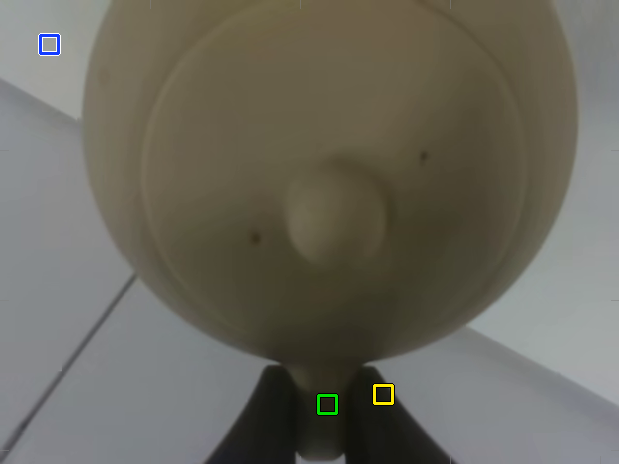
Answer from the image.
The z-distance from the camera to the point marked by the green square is 9.6 cm.
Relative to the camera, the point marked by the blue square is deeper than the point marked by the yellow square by 28.8 cm.
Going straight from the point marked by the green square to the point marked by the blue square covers 39.4 cm.
